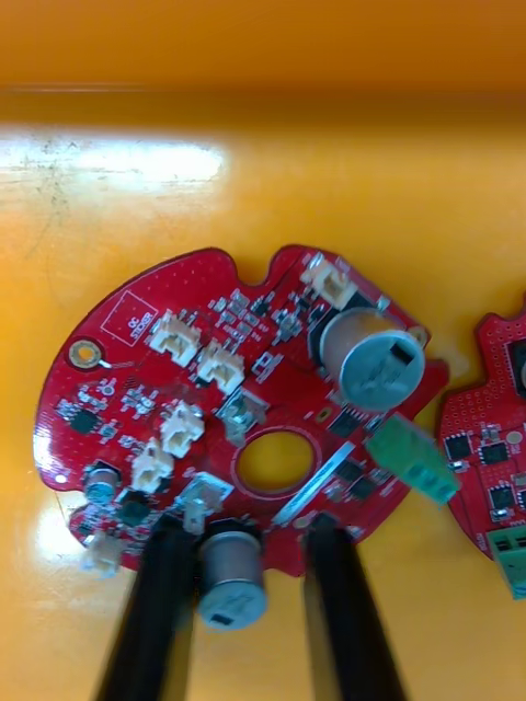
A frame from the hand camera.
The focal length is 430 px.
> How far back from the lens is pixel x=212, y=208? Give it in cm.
I'd say 9.2cm.
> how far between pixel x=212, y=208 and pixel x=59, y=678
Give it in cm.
About 14.9cm apart.
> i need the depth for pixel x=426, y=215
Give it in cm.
Depth: 9.3cm.
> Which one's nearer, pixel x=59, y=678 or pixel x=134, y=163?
I'd say pixel x=134, y=163.
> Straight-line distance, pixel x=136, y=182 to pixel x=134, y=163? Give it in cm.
Best guess: 0.4cm.
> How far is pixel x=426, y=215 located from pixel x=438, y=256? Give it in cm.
I get 1.0cm.
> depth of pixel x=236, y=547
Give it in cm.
10.2cm from the camera.
